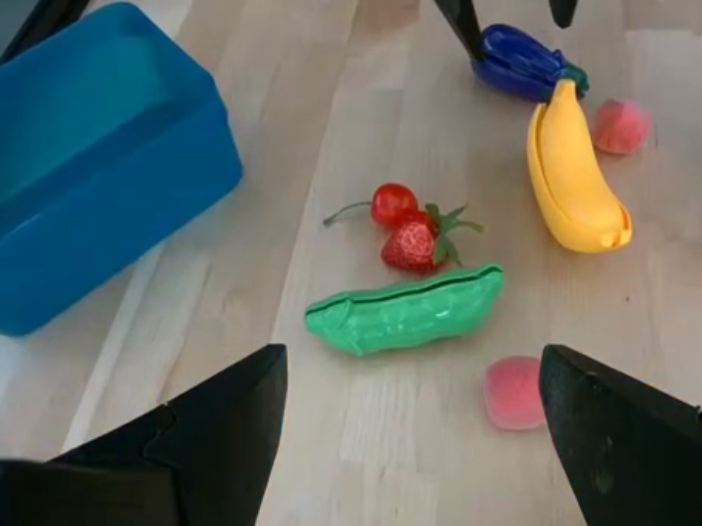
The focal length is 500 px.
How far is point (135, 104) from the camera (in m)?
0.345
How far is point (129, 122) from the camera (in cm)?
34.8
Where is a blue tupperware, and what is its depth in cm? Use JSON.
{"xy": [62, 163], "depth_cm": 33.9}
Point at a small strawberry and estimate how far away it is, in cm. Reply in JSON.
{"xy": [419, 248], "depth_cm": 24.2}
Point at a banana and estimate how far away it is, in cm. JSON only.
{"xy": [588, 218], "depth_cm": 22.5}
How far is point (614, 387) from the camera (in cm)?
8.4
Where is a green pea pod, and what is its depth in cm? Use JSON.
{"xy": [405, 314], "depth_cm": 22.4}
